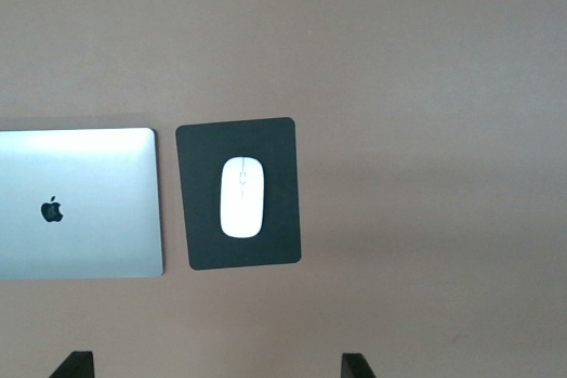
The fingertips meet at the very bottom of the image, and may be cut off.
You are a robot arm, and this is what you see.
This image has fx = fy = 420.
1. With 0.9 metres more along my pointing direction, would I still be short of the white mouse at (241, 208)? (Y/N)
N.
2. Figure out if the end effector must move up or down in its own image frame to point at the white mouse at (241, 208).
up
